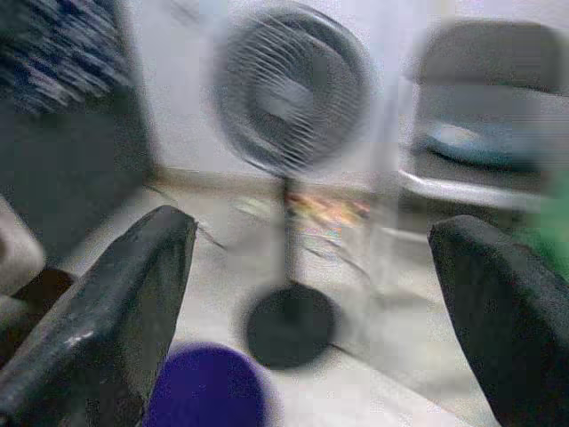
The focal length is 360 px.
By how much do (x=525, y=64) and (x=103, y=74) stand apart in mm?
1242

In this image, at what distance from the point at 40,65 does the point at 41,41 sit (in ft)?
0.202

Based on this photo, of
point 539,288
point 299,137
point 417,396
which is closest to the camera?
point 539,288

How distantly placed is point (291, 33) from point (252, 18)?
0.061 metres

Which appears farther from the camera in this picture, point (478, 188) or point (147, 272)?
point (478, 188)

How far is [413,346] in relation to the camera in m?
0.937

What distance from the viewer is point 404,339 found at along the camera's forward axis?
3.132 feet

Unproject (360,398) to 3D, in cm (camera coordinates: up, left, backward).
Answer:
(-43.2, -17.8, -83.6)

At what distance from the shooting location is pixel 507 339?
0.069 m

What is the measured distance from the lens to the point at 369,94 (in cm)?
57.6

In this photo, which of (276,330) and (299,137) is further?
(276,330)

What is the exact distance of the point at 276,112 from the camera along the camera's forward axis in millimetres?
583

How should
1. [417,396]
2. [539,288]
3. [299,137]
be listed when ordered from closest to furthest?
[539,288], [299,137], [417,396]

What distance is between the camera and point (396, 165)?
100.2cm

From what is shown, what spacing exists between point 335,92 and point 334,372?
661 millimetres

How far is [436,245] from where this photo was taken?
10.0 centimetres

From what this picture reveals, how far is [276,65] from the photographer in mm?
566

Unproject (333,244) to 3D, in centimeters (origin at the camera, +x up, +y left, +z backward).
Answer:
(-11.7, -17.8, -128.8)

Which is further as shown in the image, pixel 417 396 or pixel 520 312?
pixel 417 396

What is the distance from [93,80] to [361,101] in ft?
3.090

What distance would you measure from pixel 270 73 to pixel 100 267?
1.817 ft

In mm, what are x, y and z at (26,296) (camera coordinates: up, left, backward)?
(-126, 380, -534)

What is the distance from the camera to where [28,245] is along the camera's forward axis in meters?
0.501
